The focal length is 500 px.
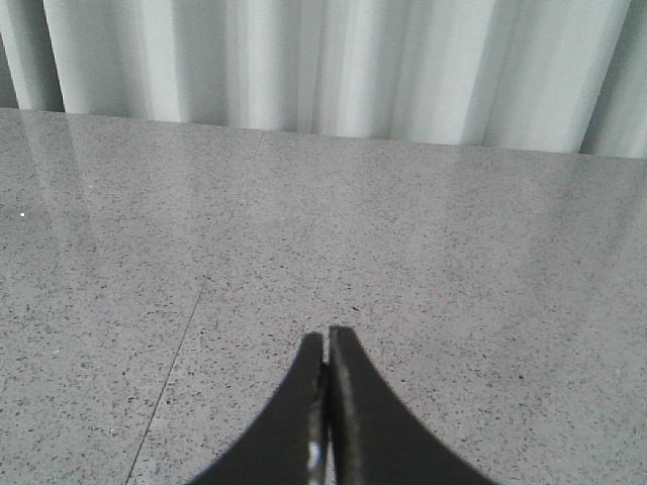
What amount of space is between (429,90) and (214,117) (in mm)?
301

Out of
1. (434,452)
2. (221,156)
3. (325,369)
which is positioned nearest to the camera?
(434,452)

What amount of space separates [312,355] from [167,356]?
0.266 meters

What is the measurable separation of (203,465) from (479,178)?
464mm

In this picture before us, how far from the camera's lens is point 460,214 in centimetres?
52.8

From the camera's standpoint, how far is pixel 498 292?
421 mm

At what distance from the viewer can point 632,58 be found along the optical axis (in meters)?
0.644

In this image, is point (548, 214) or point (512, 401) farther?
point (548, 214)

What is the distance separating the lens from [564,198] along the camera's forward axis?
57.7cm

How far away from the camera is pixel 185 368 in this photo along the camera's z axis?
1.086 feet

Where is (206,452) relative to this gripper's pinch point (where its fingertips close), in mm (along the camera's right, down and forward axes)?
(-67, 93, 166)

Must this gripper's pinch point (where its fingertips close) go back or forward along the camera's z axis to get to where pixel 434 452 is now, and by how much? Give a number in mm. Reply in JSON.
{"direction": "back", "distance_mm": 49}

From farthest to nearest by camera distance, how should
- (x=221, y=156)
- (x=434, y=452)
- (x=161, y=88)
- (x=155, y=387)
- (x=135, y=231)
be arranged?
(x=161, y=88) → (x=221, y=156) → (x=135, y=231) → (x=155, y=387) → (x=434, y=452)

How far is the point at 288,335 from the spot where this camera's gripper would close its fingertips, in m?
0.250

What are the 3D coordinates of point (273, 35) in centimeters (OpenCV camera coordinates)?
(-5.9, -24.6, 63.0)

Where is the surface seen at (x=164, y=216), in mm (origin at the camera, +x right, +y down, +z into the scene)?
(-152, -14, 487)

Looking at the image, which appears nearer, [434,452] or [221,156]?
[434,452]

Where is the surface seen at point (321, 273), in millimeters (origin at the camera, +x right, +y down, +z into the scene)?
(1, 37, 427)

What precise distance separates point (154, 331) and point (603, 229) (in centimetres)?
45.1

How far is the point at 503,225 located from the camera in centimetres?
51.6

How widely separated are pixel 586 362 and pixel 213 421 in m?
0.264

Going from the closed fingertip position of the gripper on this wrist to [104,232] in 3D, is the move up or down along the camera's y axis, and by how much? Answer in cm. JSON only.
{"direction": "up", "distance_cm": 3.0}

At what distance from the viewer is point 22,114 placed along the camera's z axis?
0.676 meters

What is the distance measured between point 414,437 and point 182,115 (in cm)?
67.0

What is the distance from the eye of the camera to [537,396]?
332mm

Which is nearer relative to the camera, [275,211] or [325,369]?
[325,369]

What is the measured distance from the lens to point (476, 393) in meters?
0.330
